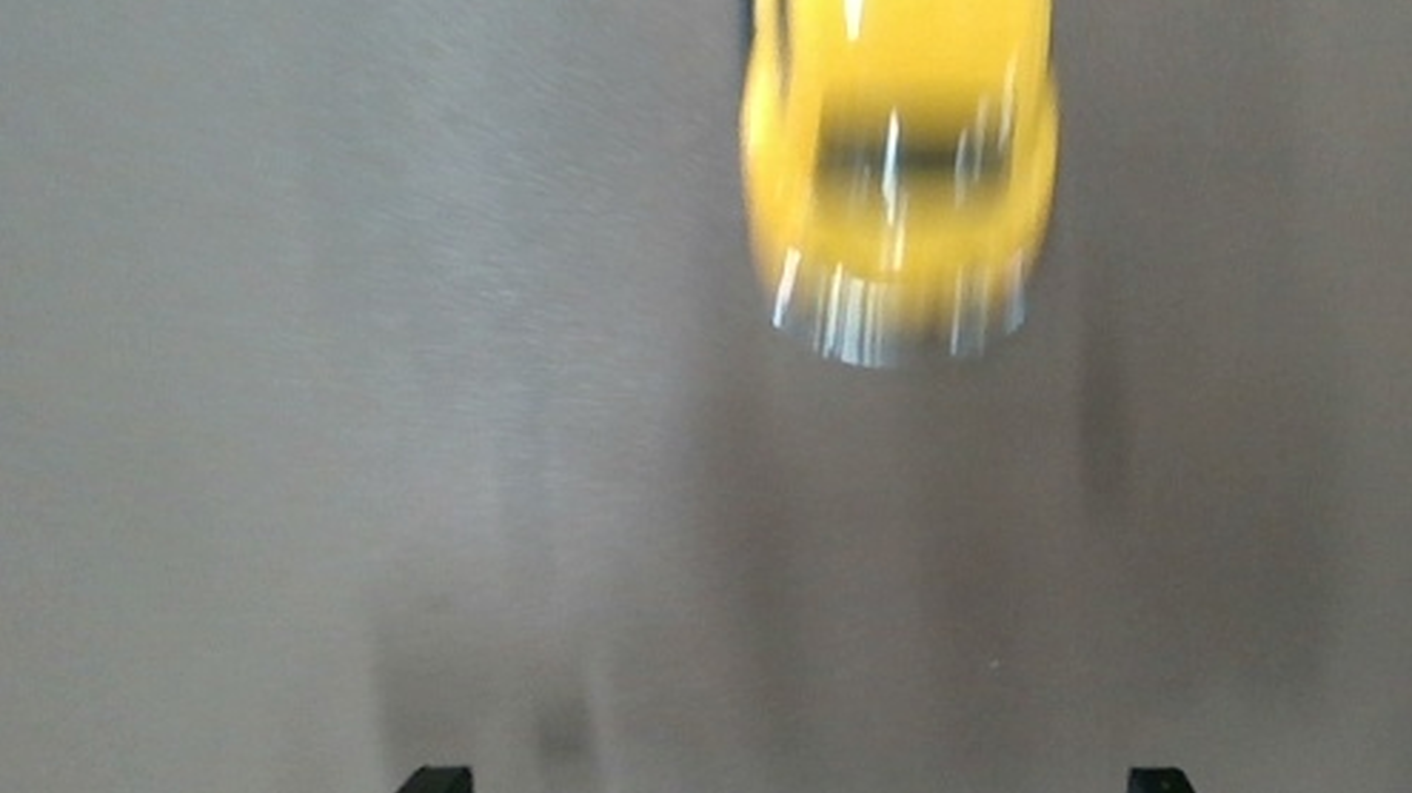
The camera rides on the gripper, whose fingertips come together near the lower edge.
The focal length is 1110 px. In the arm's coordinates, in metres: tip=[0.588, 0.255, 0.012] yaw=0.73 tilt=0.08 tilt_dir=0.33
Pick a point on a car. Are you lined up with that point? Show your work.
Car: pixel (894, 15)
Going straight down, the gripper lands at: (802, 727)
Gap right in the picture ≈ 0.013 m
Gap up in the picture ≈ 0.108 m
Picture right, in the arm's axes = (cos(yaw), sin(yaw)) = (cos(0.73), sin(0.73)) = (0.745, 0.667)
Picture up, in the arm's axes = (-sin(yaw), cos(yaw)) = (-0.667, 0.745)
Move = gap right × picture right + gap up × picture up = 0.013 × (0.745, 0.667) + 0.108 × (-0.667, 0.745) = (-0.062, 0.089) m
Target = tip + move = (0.588, 0.255) + (-0.062, 0.089) = (0.526, 0.344) m
Distance to move = √((-0.062)² + 0.089²) = 0.108 m
Lined up (within 0.02 m)? 0.108 ≥ 0.02, so no
